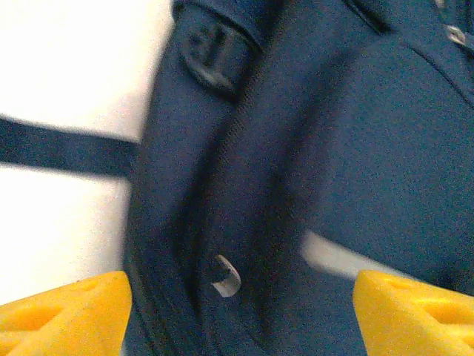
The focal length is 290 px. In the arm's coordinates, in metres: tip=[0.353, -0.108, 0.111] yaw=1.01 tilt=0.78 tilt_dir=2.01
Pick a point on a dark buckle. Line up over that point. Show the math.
Dark buckle: at (215, 55)
Spot straight below the gripper: (185, 263)
Gap right in the picture ≈ 0.013 m
Gap up in the picture ≈ 0.113 m
Picture right, in the arm's axes = (cos(yaw), sin(yaw)) = (cos(1.01), sin(1.01)) = (0.532, 0.847)
Picture up, in the arm's axes = (-sin(yaw), cos(yaw)) = (-0.847, 0.532)
Move = gap right × picture right + gap up × picture up = 0.013 × (0.532, 0.847) + 0.113 × (-0.847, 0.532) = (-0.089, 0.071) m
New position = tip + move = (0.353, -0.108) + (-0.089, 0.071) = (0.264, -0.037) m
Distance to move = √((-0.089)² + 0.071²) = 0.114 m
Lined up before moving (within 0.02 m)? 0.114 ≥ 0.02, so no
